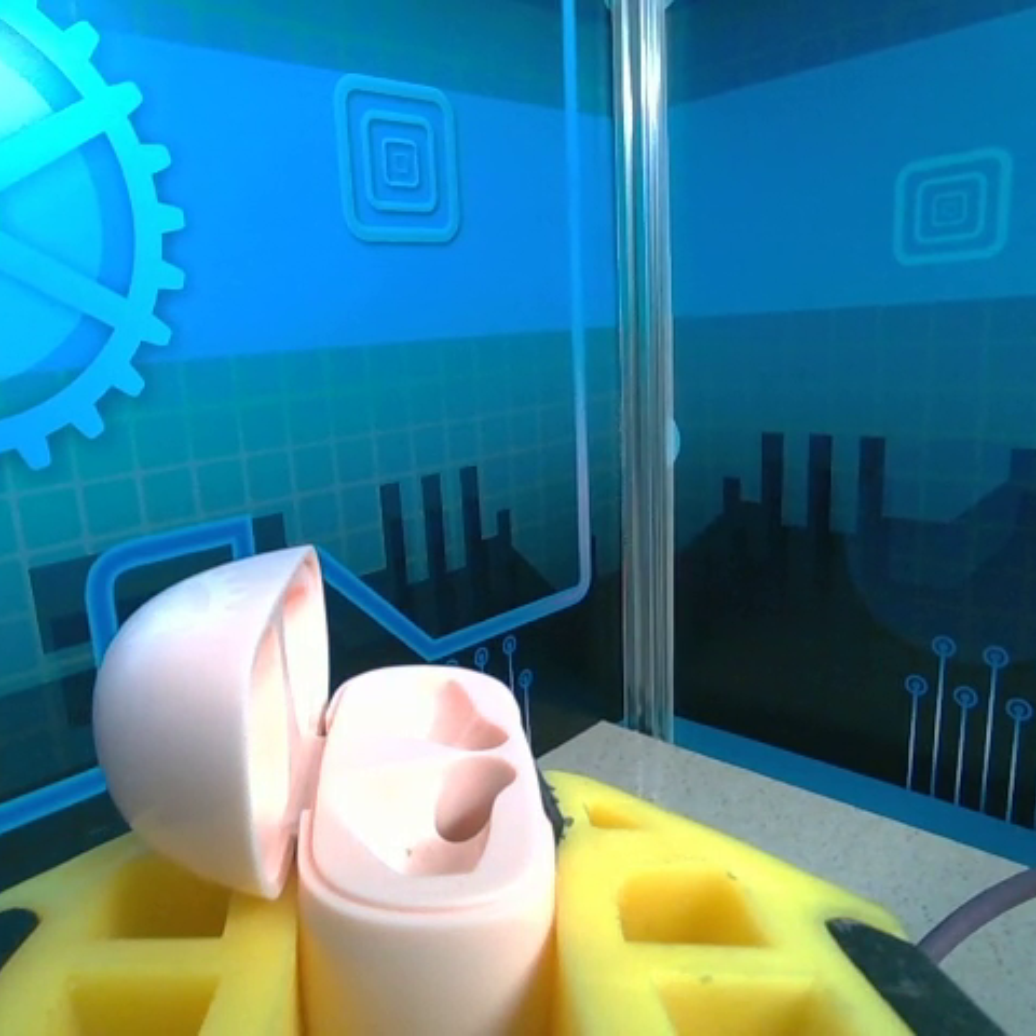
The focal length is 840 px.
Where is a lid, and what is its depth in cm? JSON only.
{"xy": [212, 685], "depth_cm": 6.2}
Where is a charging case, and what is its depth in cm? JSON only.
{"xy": [396, 788], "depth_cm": 7.3}
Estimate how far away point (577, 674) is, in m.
0.839
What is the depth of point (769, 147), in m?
0.708
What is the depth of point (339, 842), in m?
0.069
